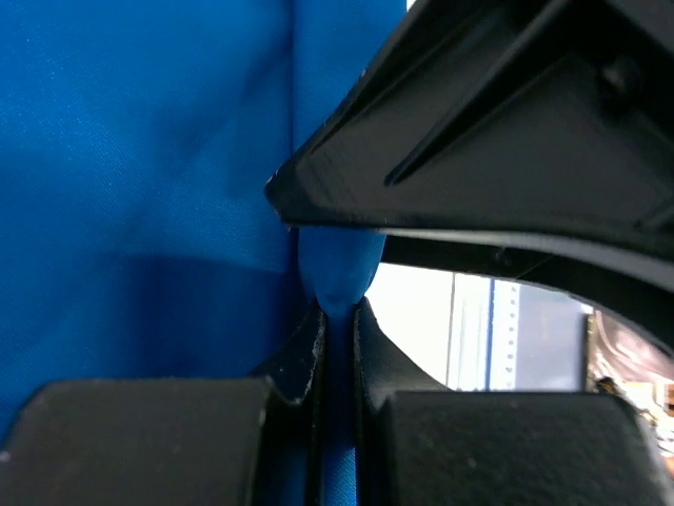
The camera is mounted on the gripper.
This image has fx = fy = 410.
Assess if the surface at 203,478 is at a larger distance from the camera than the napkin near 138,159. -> nope
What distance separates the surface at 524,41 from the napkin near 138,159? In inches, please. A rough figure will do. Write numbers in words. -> four inches
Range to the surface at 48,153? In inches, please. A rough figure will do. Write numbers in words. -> three inches
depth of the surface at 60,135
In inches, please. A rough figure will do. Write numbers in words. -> four inches
